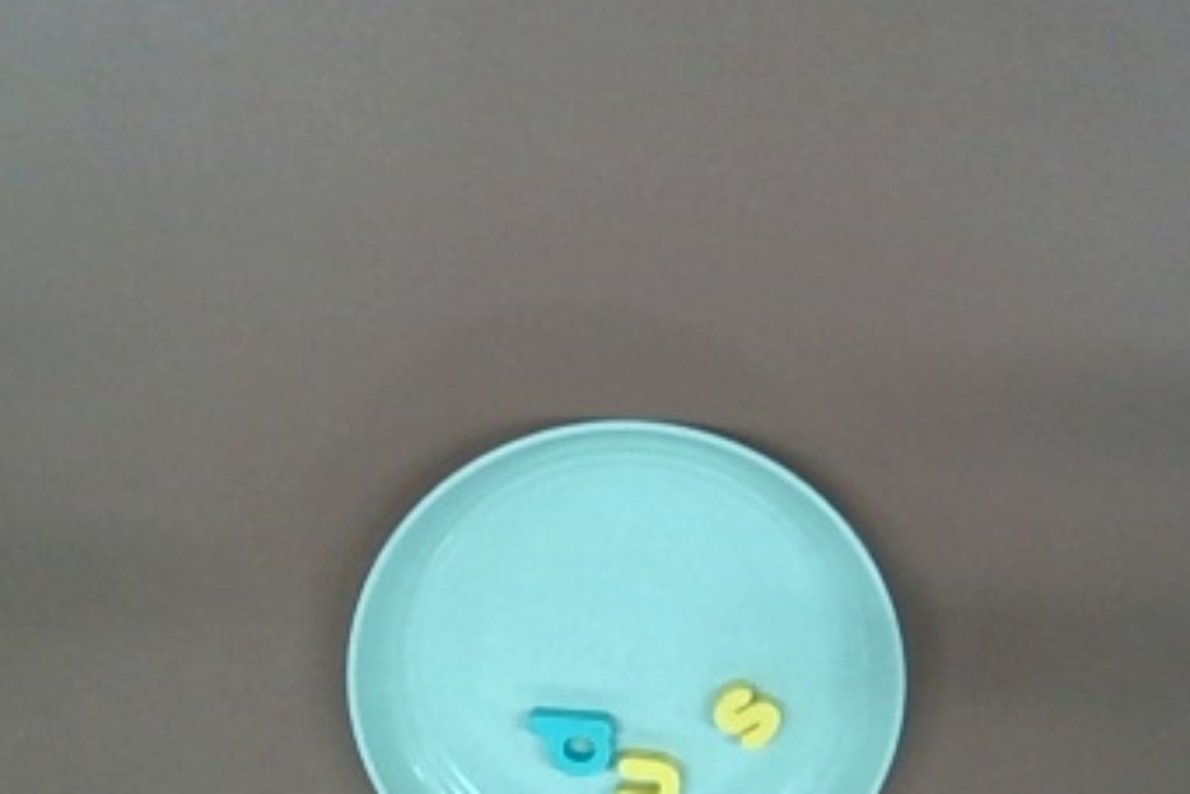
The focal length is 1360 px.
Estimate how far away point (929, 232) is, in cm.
46.1
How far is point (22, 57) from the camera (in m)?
0.454
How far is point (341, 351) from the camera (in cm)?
47.7
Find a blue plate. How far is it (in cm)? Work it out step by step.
Location: (624, 568)
Endpoints: (352, 651), (899, 705)
Span in the image = √((899 − 352)² + (705 − 651)²) = 550 px
True span ≈ 19.6 cm
Distance from the camera = focal length × true span / span in the image = 1360 × 19.6 / 550 = 48.5 cm
